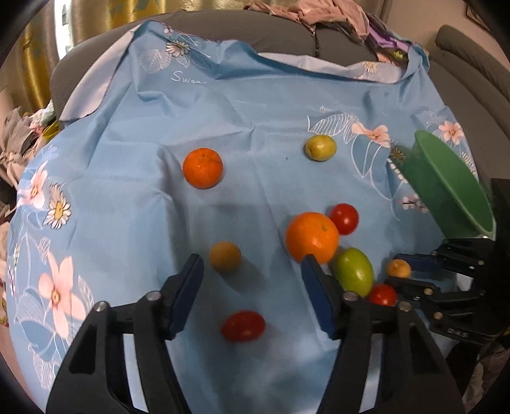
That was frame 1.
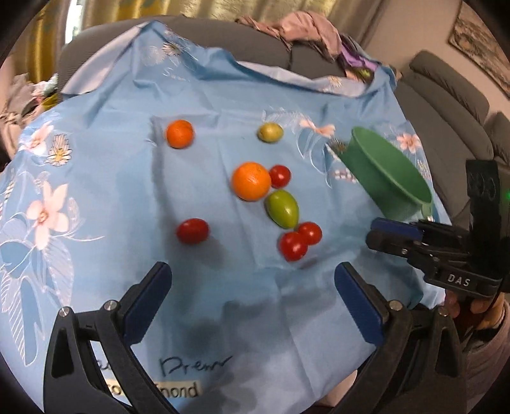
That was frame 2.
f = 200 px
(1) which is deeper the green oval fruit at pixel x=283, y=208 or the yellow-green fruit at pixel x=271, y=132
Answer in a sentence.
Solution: I'd go with the yellow-green fruit.
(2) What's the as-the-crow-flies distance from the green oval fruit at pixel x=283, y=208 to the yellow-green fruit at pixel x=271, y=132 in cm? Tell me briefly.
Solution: 16.0 centimetres
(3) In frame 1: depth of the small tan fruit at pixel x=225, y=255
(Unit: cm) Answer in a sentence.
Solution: The camera is 14.7 centimetres from the small tan fruit at pixel x=225, y=255.
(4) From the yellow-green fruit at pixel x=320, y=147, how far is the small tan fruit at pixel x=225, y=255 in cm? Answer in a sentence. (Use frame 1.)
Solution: They're about 17.4 centimetres apart.
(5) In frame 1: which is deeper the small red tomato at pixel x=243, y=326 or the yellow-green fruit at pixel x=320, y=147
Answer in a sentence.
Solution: I think the yellow-green fruit.
